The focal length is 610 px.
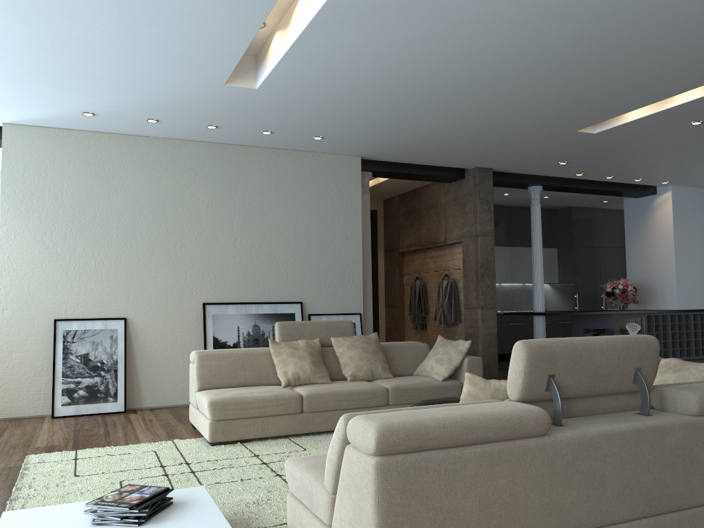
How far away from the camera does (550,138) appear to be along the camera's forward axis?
7101mm

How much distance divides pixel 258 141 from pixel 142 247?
1.77 m

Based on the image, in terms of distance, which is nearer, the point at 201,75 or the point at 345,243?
the point at 201,75

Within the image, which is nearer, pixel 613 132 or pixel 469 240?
pixel 613 132

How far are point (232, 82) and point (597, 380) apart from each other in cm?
394

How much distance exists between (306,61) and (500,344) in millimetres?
7828

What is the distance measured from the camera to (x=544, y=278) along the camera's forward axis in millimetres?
12302

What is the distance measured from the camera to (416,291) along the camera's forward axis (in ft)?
33.4

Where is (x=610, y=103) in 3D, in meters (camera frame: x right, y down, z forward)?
(2.49, -1.54, 5.87)

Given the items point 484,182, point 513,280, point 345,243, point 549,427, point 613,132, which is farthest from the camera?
point 513,280

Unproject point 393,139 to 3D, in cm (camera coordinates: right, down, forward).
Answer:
(48, -144, 707)

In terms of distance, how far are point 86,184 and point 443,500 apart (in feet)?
18.5

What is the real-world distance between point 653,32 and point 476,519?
375 centimetres

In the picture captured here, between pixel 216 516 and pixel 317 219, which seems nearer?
pixel 216 516

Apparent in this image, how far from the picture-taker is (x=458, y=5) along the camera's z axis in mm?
3895

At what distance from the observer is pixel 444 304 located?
9.21 meters

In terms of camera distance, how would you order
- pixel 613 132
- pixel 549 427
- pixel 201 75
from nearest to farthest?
pixel 549 427 < pixel 201 75 < pixel 613 132

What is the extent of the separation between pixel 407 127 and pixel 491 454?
488cm

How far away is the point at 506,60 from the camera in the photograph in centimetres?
478

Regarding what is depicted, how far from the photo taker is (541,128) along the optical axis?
6701 mm

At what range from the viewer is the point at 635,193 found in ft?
33.6

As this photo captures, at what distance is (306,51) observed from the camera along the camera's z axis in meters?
4.57

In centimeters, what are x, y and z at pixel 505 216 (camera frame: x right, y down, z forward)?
(303, -94, 1201)
